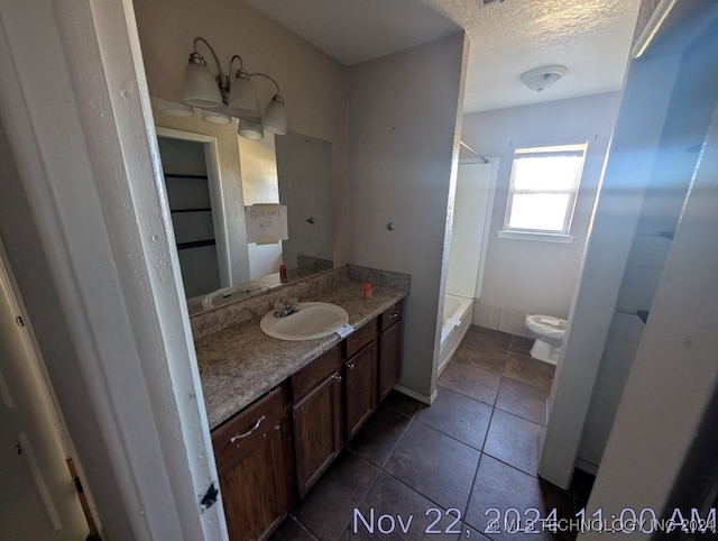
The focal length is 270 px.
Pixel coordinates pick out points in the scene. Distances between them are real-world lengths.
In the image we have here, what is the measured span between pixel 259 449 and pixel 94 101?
1144mm

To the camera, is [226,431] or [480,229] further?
[480,229]

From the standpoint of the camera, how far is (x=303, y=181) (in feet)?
5.83

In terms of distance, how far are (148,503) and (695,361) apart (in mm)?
862

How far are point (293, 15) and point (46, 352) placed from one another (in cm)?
167

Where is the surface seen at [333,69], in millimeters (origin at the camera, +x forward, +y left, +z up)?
(1760, 165, 1317)

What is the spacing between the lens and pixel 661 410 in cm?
41

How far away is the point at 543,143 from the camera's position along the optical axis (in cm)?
254

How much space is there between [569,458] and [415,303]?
3.77ft

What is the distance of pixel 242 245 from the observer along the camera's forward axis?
1.50 metres

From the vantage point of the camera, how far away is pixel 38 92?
0.91 ft

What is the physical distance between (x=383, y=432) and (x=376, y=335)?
672 mm

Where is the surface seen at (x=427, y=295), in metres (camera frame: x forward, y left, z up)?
(1.85, -0.48, -0.17)

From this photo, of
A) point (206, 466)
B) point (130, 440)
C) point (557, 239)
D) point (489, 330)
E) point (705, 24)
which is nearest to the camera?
point (130, 440)

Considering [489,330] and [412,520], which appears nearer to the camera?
[412,520]

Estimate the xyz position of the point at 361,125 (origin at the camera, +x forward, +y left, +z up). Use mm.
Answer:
(1864, -19, 1006)

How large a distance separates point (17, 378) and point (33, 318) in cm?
62

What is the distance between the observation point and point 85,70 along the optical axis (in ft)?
0.96

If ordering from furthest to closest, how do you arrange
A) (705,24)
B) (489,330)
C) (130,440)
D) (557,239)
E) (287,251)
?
(489,330), (557,239), (287,251), (705,24), (130,440)

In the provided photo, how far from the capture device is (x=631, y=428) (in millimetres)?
457

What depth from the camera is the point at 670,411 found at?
15.8 inches

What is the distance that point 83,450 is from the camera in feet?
2.15

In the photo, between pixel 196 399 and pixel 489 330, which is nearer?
pixel 196 399
